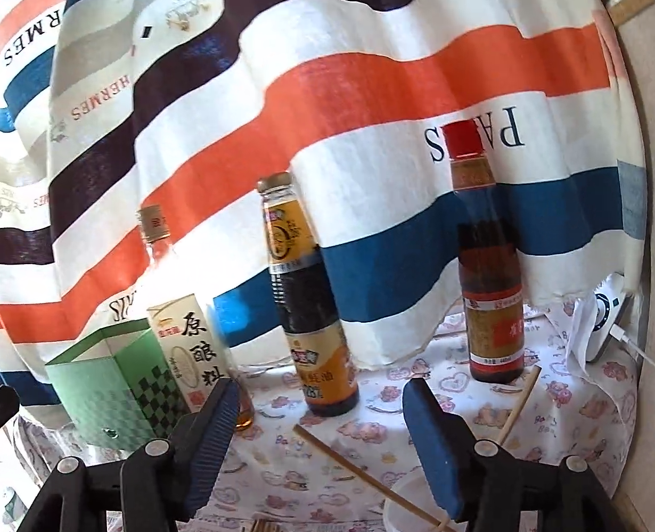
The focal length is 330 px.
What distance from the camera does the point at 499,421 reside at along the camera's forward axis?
9.80 inches

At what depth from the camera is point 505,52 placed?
0.643 feet

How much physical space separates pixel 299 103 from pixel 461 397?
0.29 meters

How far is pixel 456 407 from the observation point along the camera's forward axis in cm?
26.7

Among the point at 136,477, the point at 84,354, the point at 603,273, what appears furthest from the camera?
the point at 84,354

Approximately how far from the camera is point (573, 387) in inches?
9.16

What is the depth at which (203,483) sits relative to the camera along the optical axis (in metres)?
0.06

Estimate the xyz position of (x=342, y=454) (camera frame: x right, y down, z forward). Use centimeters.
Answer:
(1.5, 18.2, 27.9)

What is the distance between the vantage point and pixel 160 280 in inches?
11.48

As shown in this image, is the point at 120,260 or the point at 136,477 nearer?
the point at 136,477

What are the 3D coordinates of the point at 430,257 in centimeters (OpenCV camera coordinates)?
(8.7, -0.8, 26.8)

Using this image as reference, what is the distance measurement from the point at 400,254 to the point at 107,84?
0.41 meters

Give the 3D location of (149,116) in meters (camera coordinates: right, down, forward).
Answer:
(-0.185, -0.163, 0.284)

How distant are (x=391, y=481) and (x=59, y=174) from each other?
512 mm

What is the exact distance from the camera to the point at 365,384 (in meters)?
0.35

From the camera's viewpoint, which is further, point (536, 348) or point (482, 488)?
point (536, 348)

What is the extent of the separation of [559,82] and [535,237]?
15.2cm

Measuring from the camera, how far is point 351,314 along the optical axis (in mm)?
259

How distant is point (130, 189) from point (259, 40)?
248mm

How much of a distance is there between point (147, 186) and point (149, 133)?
0.06 metres

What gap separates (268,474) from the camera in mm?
296

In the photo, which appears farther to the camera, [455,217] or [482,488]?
[455,217]

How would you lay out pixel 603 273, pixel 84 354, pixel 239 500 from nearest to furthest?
pixel 603 273 < pixel 239 500 < pixel 84 354
